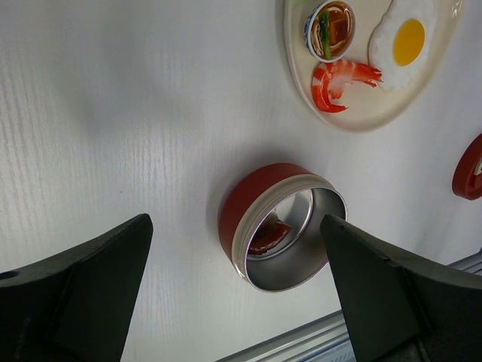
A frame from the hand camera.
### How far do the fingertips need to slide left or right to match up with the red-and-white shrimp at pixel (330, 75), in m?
0.075 m to the right

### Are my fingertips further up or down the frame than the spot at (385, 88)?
down

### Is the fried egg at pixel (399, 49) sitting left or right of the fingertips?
right

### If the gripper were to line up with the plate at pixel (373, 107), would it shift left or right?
right

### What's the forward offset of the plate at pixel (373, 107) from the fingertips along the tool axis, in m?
about 0.171 m

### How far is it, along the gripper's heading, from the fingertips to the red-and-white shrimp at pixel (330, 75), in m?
about 0.146 m

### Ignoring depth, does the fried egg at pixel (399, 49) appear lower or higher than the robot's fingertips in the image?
higher

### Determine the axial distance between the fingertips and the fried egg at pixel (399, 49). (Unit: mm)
about 189 mm

